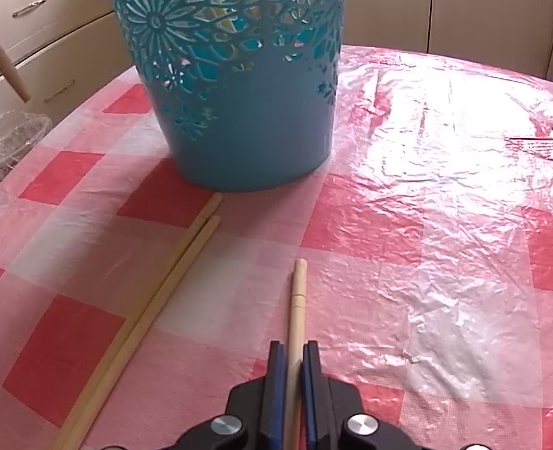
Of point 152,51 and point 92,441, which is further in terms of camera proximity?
point 152,51

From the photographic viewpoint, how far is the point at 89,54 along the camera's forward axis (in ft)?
3.722

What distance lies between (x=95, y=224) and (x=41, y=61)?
1.160 m

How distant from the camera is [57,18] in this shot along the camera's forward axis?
0.950 meters

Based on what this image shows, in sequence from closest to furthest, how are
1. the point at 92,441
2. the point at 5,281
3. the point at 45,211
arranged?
the point at 92,441, the point at 5,281, the point at 45,211

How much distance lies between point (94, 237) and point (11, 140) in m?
0.950

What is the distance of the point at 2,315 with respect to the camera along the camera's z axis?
0.153 m

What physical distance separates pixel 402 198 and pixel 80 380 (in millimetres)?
175

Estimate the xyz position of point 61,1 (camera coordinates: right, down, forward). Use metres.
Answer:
(-0.744, -0.794, 0.935)

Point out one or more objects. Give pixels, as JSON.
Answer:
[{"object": "chopstick", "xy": [288, 402]}]

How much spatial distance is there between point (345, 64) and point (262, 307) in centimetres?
26.3

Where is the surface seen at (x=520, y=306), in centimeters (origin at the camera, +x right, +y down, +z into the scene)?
(10.3, 3.2, 12.8)

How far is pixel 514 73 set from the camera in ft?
0.958

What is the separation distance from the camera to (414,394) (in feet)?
0.364

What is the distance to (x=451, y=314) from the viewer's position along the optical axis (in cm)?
13.1

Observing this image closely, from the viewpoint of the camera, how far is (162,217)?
0.192 metres

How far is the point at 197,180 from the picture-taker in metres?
0.203

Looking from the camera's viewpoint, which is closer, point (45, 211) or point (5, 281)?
point (5, 281)
